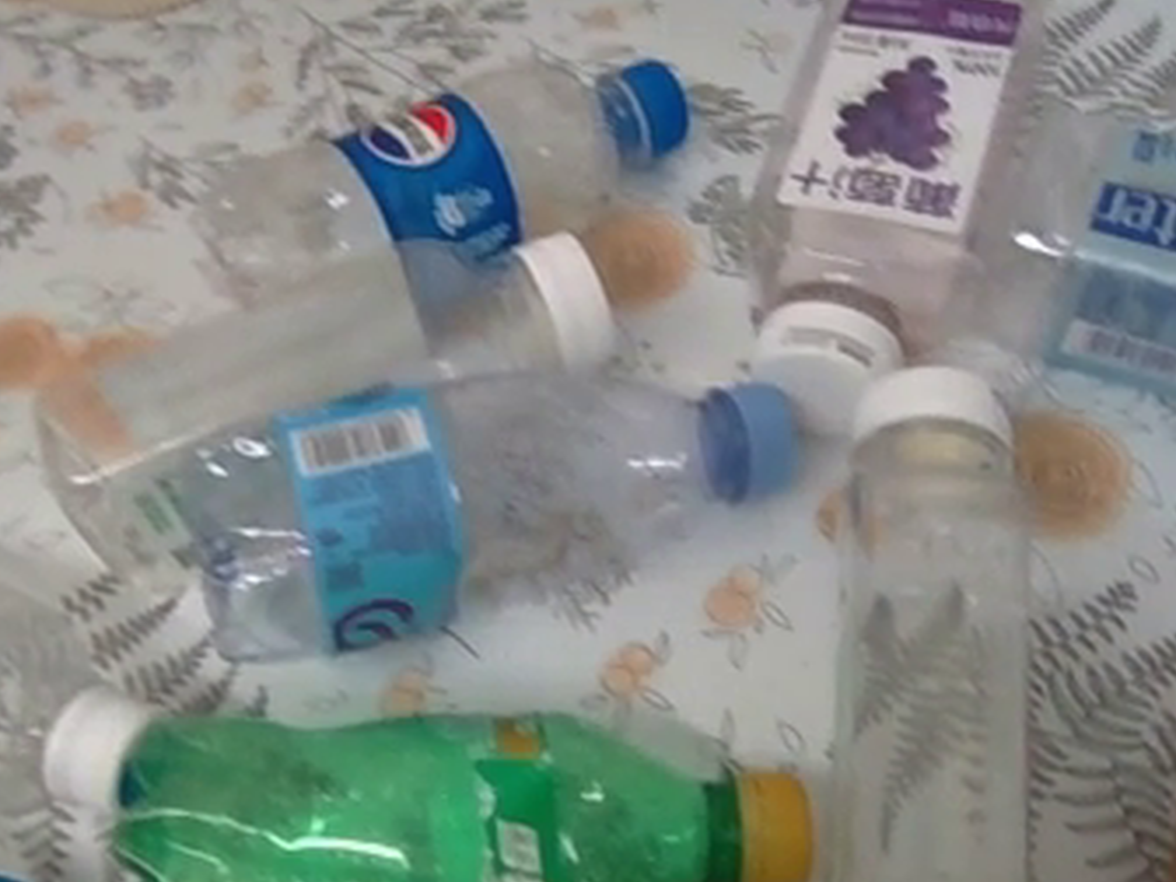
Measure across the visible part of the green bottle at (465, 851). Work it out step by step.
Physical size ≈ 16.0 cm
Opposite edges: (112, 831), (807, 872)
Size in the image = √((807 - 112)² + (872 - 831)²) = 696 px
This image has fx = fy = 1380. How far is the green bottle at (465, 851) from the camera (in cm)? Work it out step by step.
Distance from the camera = focal length · physical size / size in the image = 1380 · 16.0 / 696 = 31.7 cm
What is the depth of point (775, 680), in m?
0.372
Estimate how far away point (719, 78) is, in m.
0.473
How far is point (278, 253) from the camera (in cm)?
38.6
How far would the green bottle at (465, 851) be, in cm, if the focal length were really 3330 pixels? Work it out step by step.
Distance from the camera = focal length · physical size / size in the image = 3330 · 16.0 / 696 = 76.6 cm
